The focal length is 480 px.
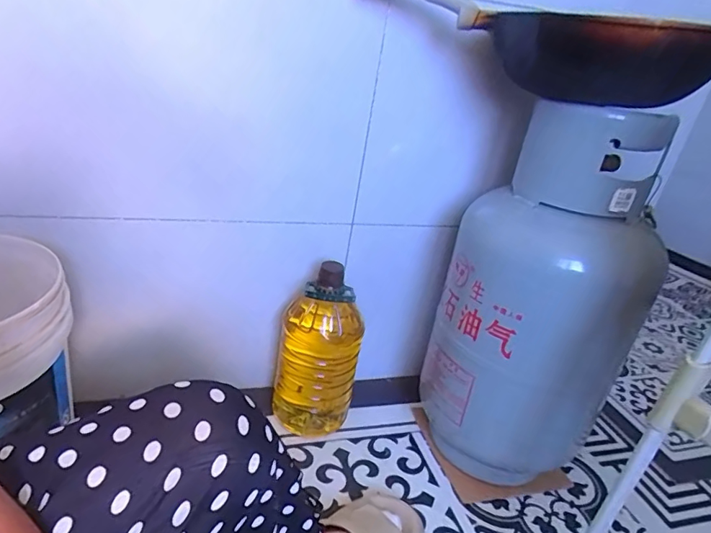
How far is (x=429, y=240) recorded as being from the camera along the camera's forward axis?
3.290 ft

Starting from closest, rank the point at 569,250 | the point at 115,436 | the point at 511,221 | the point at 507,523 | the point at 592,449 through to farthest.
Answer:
the point at 115,436 → the point at 569,250 → the point at 511,221 → the point at 507,523 → the point at 592,449

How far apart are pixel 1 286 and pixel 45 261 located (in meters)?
0.080

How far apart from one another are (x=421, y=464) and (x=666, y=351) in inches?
36.24

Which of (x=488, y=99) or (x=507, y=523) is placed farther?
(x=507, y=523)

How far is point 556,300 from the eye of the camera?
694 millimetres

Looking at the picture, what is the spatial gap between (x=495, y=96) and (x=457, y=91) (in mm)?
60

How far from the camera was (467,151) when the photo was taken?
89.5 centimetres

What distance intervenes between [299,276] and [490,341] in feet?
1.213

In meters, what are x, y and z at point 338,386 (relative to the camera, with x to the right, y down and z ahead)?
(-0.035, 0.233, 0.933)

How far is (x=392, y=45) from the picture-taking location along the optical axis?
2.706 feet

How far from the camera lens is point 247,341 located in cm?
93.1

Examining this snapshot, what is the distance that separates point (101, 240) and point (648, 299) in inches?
36.96

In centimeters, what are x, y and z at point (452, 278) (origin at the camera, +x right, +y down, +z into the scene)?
(16.4, 2.1, 84.6)

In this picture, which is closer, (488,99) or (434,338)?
(488,99)

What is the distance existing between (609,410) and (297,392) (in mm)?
735

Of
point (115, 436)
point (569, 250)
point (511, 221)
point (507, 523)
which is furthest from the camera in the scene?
point (507, 523)

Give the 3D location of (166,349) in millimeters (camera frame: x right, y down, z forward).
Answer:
(-353, 155, 871)

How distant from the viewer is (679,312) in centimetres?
167.6

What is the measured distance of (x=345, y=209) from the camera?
90.2cm

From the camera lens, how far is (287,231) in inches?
34.52

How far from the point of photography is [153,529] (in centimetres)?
34.1
